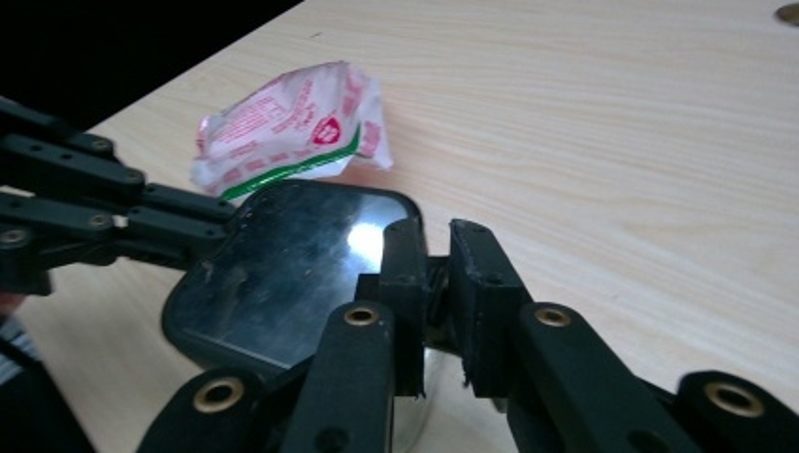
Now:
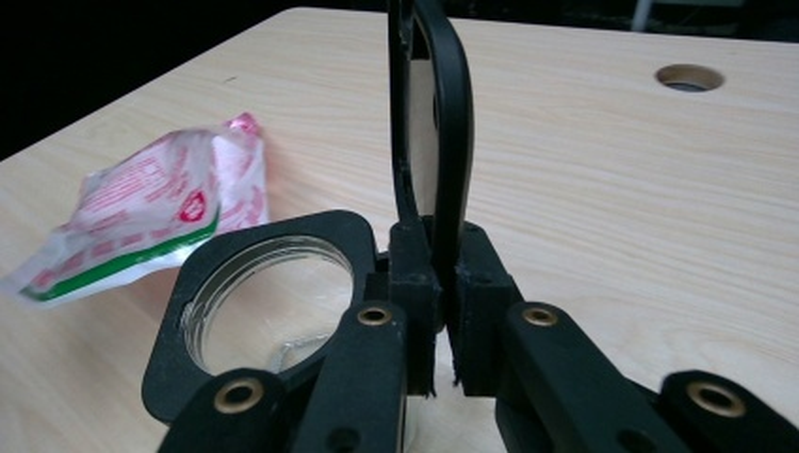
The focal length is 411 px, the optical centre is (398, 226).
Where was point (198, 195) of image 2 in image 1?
[330, 121]
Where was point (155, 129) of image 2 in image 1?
[252, 81]
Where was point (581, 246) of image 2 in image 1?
[701, 179]
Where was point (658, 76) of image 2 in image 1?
[779, 15]
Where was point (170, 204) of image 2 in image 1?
[299, 133]
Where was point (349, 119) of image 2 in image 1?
[442, 68]
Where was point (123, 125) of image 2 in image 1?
[221, 79]
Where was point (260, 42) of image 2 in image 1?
[341, 0]
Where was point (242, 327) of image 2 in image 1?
hidden
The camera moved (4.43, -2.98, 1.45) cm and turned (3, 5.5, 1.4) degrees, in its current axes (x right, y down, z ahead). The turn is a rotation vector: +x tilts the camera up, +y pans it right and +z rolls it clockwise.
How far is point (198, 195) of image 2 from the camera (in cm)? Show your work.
Same point in image 1: (330, 121)
Lens distortion: small
With the camera's turn undone = (330, 121) rotated by (-3, -5.5, -1.4) degrees = (287, 144)
Parallax in x = 287 - 198 = 89 px
Pixels from centre = 287 - 398 = -111 px
Depth = (focal length · move right - pixels from centre · move ahead) / parallax = (411 · 4.43 - (-111) · 1.45) / 89 = (1820.73 - (-160.95)) / 89 = 1981.68 / 89 = 22.3 cm
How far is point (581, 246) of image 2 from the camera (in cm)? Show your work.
Same point in image 1: (701, 179)
Lens distortion: small
With the camera's turn undone = (701, 179) rotated by (-3, -5.5, -1.4) degrees = (642, 197)
Parallax in x = 642 - 581 = 61 px
Pixels from centre = 642 - 398 = 244 px
Depth = (focal length · move right - pixels from centre · move ahead) / parallax = (411 · 4.43 - 244 · 1.45) / 61 = (1820.73 - 353.8) / 61 = 1466.93 / 61 = 24.0 cm
